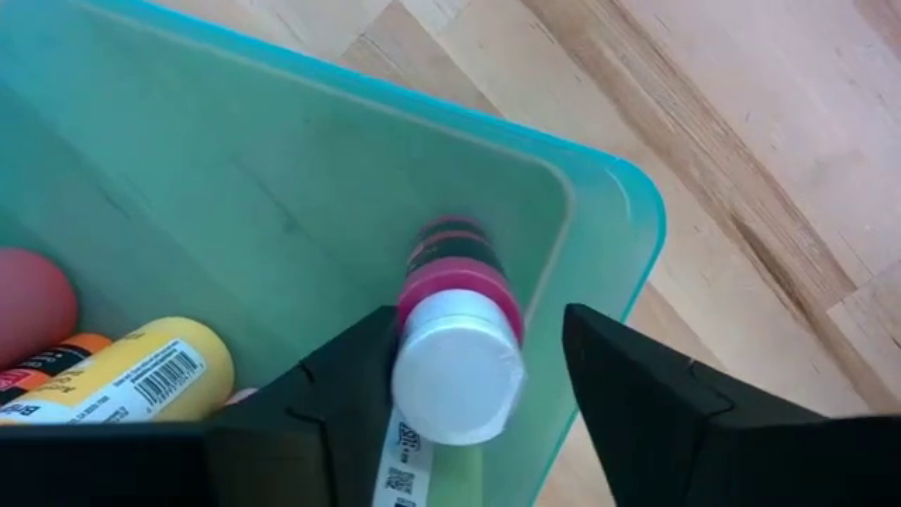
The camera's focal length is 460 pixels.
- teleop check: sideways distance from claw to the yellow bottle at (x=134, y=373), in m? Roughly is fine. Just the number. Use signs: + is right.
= -0.12
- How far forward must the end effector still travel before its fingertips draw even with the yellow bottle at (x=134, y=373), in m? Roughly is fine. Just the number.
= 0.04
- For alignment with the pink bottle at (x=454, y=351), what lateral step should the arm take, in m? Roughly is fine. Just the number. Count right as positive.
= -0.01
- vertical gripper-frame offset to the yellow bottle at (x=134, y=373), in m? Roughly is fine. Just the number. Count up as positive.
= -0.04
